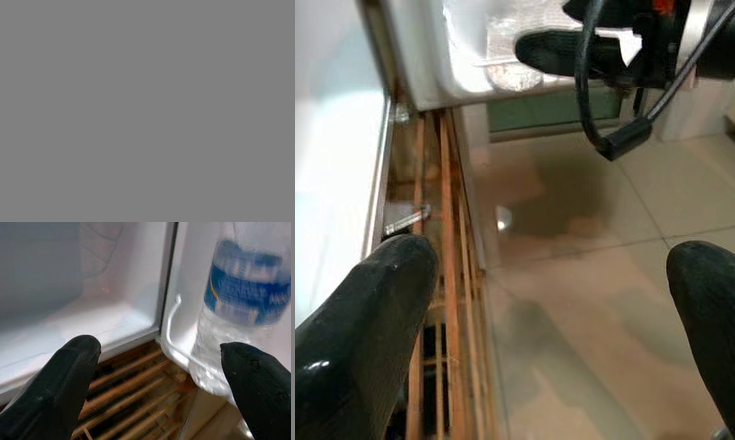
Prompt: dist the spot at x=82, y=367 to the spot at x=124, y=331, in mm? Number only.
Response: 272

Prompt: dist the spot at x=287, y=389 to the spot at x=95, y=233, in mm? Number only.
Response: 393

Prompt: dist the spot at x=127, y=325 to the spot at x=98, y=278, in mm? Number only.
Response: 129

Prompt: Give the depth of the spot at x=98, y=278 relative to the camera. Measure in mm. Number only.
Response: 399

Prompt: Camera-wise, the spot at x=242, y=373 or the spot at x=127, y=325, which is closer?
Response: spot at x=242, y=373

Prompt: How much deeper does the spot at x=124, y=331 sit in the image than the spot at x=82, y=367, in mm? Number only.
Response: 272

